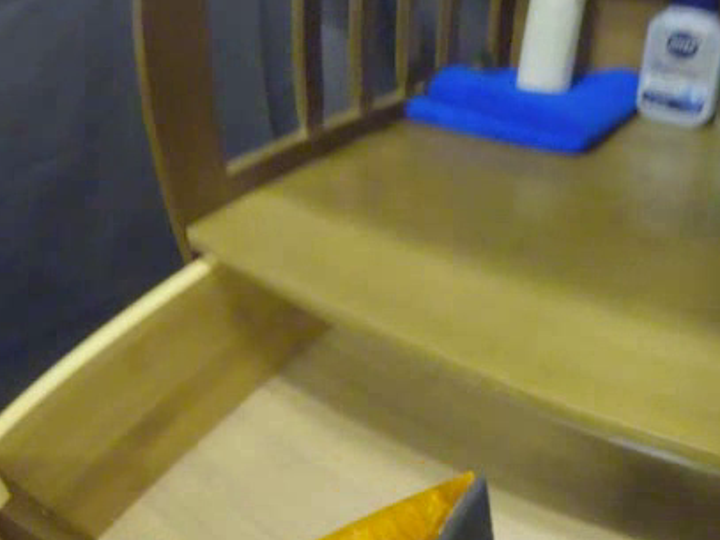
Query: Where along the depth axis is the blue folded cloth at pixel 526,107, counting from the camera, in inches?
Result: Roughly 13.5 inches
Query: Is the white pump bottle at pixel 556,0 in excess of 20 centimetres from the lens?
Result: Yep
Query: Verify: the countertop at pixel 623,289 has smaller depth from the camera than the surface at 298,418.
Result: Yep
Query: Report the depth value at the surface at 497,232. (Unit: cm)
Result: Roughly 25.9 centimetres
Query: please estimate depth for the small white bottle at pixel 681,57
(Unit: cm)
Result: Roughly 32.2 centimetres
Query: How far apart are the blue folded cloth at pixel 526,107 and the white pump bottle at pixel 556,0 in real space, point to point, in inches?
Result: Roughly 4.6 inches
